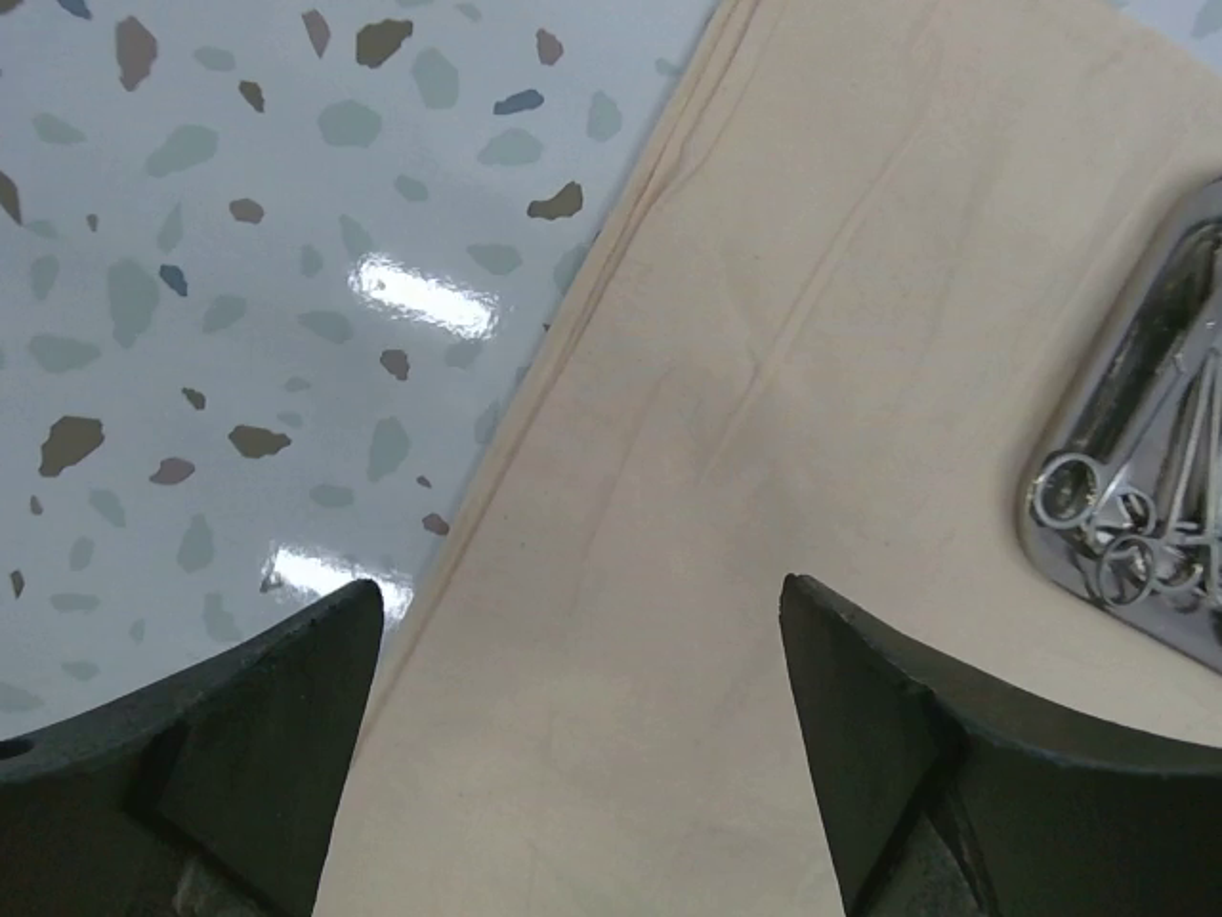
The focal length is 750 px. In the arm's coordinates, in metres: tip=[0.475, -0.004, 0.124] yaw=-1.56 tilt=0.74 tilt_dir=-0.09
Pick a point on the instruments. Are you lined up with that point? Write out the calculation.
Instruments: at (1129, 535)
Where the gripper would land if lowered vertically: (565, 501)
Gap right in the picture ~ 0.210 m
Gap up in the picture ~ -0.015 m
Picture right, in the arm's axes = (cos(yaw), sin(yaw)) = (cos(-1.56), sin(-1.56)) = (0.011, -1.000)
Picture up, in the arm's axes = (-sin(yaw), cos(yaw)) = (1.000, 0.011)
Move = gap right * picture right + gap up * picture up = 0.210 * (0.011, -1.000) + (-0.015) * (1.000, 0.011) = (-0.013, -0.210) m
Target = tip + move = (0.475, -0.004) + (-0.013, -0.210) = (0.462, -0.214) m
Length of the move = sqrt((-0.013)**2 + (-0.210)**2) = 0.210 m
Lined up (within 0.02 m)? 0.210 >= 0.02, so no
